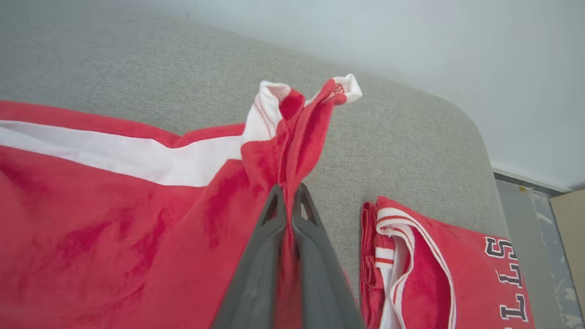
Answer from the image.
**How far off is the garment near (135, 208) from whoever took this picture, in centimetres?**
17.5

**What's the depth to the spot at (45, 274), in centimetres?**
14.2

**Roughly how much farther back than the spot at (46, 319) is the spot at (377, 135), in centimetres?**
15.7

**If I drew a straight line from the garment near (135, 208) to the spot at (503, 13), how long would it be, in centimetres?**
57.2

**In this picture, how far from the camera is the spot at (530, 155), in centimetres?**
64.5

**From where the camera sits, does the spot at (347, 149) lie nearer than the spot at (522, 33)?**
yep

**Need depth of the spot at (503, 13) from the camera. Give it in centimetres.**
36.9

